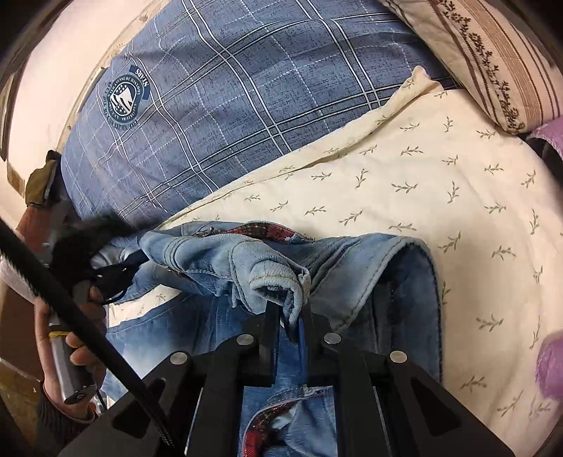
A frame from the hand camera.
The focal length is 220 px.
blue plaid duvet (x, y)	column 225, row 116
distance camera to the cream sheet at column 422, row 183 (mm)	174
